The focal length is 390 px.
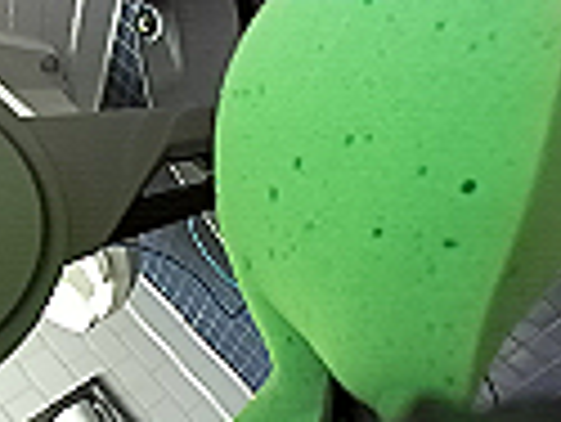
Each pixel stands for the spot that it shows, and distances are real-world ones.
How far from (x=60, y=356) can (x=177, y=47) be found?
895 millimetres

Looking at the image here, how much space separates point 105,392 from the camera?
1069mm

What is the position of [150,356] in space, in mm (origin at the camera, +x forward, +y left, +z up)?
(1148, 374, -422)

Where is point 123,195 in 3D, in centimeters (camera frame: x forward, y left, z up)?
(22.5, 8.8, 0.9)

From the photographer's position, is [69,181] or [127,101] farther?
[127,101]

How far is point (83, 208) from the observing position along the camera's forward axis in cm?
20.7

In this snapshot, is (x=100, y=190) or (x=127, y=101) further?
(x=127, y=101)

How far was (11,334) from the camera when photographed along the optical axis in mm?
157

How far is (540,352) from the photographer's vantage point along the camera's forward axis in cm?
71.8

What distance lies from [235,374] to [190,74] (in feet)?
3.04

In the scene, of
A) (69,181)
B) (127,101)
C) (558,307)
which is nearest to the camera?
(69,181)

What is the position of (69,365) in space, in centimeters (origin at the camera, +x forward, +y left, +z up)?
(107.5, 56.3, -41.5)

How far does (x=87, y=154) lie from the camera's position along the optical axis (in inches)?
8.37

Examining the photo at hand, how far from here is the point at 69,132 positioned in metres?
0.21

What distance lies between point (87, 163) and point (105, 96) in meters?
1.08

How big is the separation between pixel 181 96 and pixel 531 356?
0.81 meters

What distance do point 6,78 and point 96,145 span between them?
90.8 cm

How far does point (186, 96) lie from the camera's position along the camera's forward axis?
2.113ft

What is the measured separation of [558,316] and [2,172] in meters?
0.84

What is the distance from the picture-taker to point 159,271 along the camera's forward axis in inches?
48.90

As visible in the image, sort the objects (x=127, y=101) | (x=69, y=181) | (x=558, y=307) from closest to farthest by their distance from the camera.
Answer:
(x=69, y=181), (x=558, y=307), (x=127, y=101)

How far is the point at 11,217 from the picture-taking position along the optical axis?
0.15 m
